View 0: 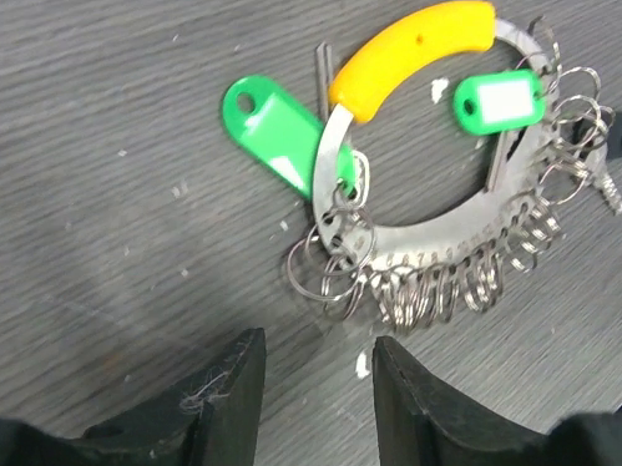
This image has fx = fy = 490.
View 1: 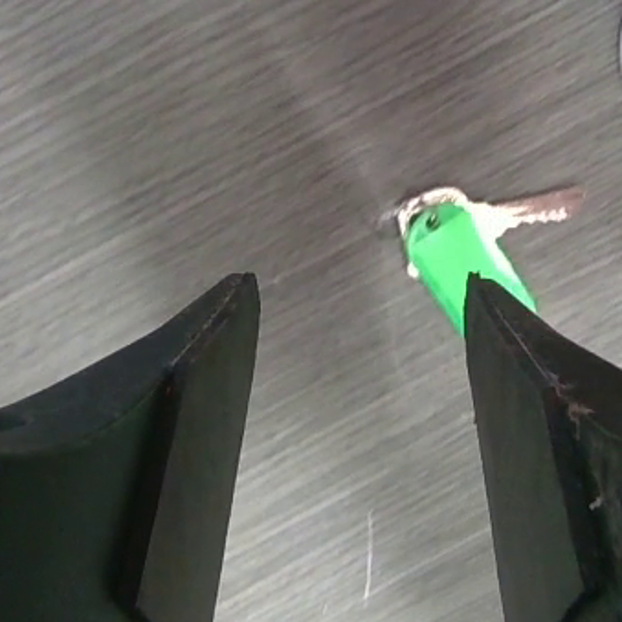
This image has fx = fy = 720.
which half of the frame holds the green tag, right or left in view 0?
right
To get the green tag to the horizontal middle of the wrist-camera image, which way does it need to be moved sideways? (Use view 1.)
left
